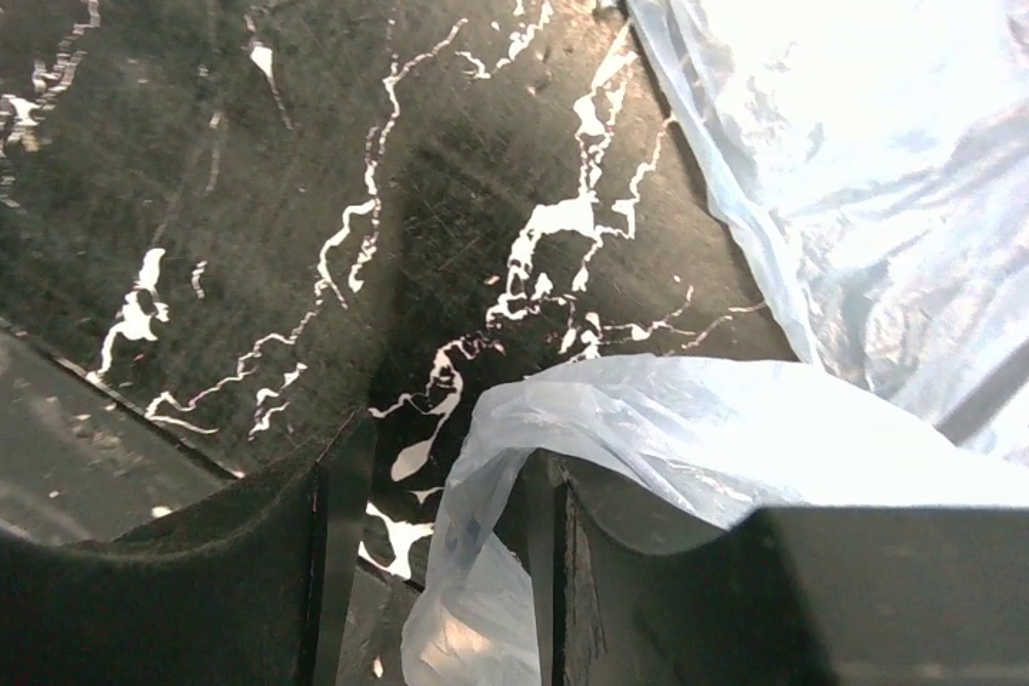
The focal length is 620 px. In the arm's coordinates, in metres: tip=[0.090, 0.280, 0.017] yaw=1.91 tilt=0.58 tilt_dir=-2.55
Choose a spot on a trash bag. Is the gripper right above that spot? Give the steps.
Trash bag: pixel (738, 436)
Going straight down, the gripper lands at: (447, 412)
Offset right in the image ≈ 0.067 m
Offset up in the image ≈ 0.002 m
Image right, in the arm's axes = (cos(yaw), sin(yaw)) = (cos(1.91), sin(1.91)) = (-0.333, 0.943)
Image up, in the arm's axes = (-sin(yaw), cos(yaw)) = (-0.943, -0.333)
Move = offset right × image right + offset up × image up = 0.067 × (-0.333, 0.943) + 0.002 × (-0.943, -0.333) = (-0.024, 0.063) m
Target = tip + move = (0.090, 0.280) + (-0.024, 0.063) = (0.066, 0.343) m
Length of the move = √((-0.024)² + 0.063²) = 0.067 m
Lined up (within 0.02 m)? 0.067 ≥ 0.02, so no
